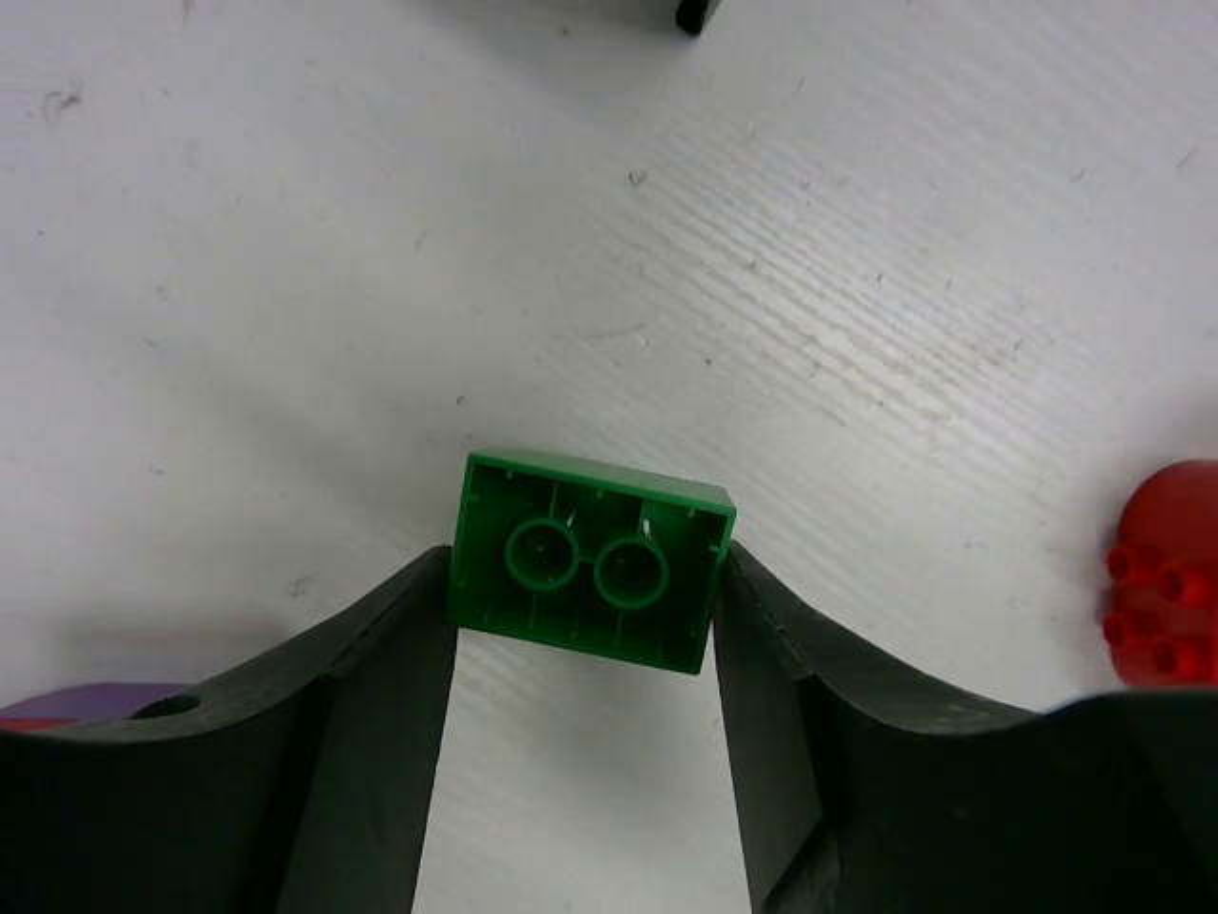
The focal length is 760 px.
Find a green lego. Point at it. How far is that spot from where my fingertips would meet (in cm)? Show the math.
Where the fingertips would meet: pixel (586, 559), depth ≈ 14.9 cm
Green lego: pixel (590, 515), depth ≈ 13.1 cm
Ahead = object depth - fingertip depth = 13.1 - 14.9 = -1.8 cm
Right of the fingertips ≈ 0.1 cm
Down from the fingertips ≈ -1.0 cm
Total distance = sqrt(ahead^2 + right^2 + down^2) = sqrt((-1.8)^2 + 0.1^2 + (-1.0)^2) = 2.1 cm
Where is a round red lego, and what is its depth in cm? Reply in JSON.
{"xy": [1165, 572], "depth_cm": 16.1}
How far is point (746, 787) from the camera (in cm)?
11.3
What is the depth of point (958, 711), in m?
0.066
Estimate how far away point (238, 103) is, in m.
0.165
